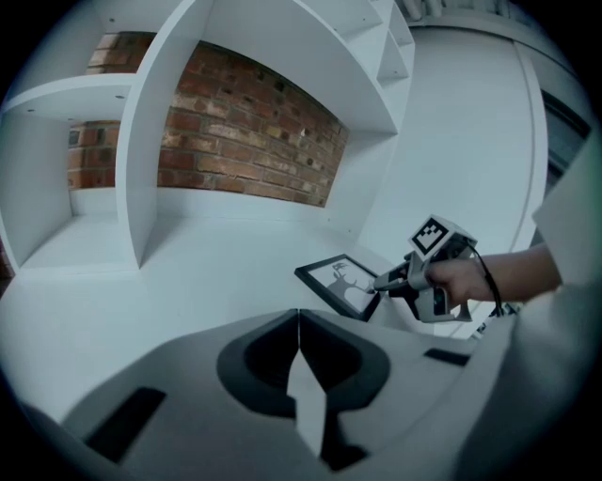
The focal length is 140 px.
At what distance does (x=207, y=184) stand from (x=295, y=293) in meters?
0.452

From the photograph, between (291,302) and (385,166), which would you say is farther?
(385,166)

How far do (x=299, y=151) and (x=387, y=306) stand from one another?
0.652 meters

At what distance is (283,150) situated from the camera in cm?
52.7

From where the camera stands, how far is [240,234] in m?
0.354

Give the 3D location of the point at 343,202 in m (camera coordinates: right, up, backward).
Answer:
(0.218, 0.187, -0.660)

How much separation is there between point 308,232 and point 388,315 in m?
0.376

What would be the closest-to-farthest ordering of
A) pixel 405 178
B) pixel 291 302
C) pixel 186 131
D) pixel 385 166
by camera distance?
pixel 291 302, pixel 186 131, pixel 405 178, pixel 385 166

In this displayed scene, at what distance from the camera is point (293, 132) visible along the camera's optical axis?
20.09 inches

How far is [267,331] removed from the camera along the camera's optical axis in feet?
0.232

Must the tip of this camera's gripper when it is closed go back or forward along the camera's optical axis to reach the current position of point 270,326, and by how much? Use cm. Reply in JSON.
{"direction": "back", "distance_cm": 3.3}

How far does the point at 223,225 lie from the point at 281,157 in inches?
14.83

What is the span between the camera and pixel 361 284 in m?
0.292

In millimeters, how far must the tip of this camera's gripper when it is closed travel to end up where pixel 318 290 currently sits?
134

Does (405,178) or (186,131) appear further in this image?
(405,178)

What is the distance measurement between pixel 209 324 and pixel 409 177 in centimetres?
70.9

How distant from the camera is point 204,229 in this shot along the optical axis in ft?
1.040

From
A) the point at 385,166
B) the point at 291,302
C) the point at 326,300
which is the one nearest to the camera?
the point at 291,302

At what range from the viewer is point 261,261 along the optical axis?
278 millimetres

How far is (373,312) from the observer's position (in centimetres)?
22.9

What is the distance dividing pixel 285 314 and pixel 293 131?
0.653 meters

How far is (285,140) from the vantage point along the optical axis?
1.664ft

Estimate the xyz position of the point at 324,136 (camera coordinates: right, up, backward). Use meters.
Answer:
(0.130, 0.522, -0.611)

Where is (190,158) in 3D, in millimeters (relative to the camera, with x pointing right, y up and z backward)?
(-335, 255, -338)

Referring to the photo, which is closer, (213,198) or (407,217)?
(213,198)

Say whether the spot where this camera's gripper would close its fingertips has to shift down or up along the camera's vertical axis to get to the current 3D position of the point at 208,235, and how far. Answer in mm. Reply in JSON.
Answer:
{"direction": "up", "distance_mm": 66}

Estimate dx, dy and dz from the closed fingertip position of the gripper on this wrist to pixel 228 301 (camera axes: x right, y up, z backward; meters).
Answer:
(-0.103, -0.028, -0.060)
